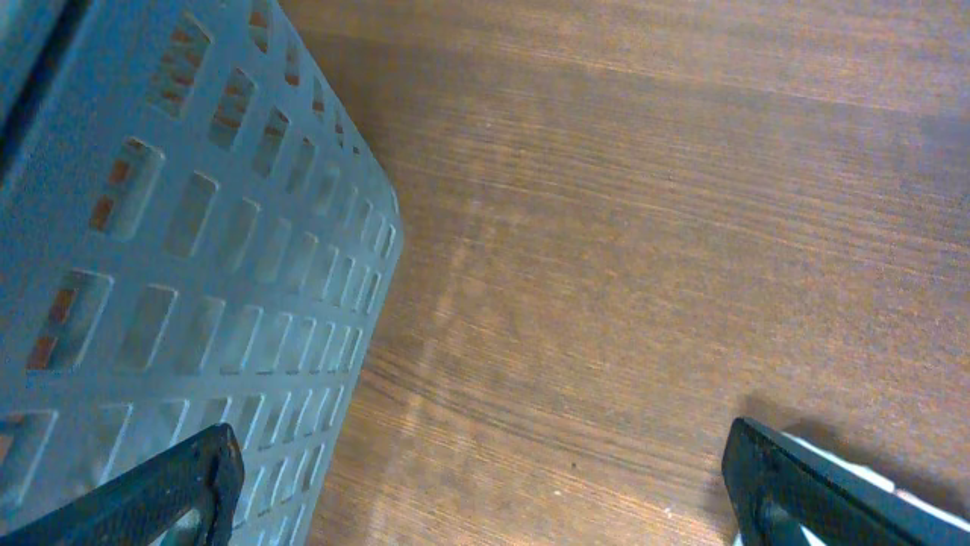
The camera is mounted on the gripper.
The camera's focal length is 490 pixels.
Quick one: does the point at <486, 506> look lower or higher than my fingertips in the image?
Lower.
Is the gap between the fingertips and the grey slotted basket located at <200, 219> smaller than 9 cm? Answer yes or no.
No.
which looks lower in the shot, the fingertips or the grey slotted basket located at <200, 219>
The fingertips.
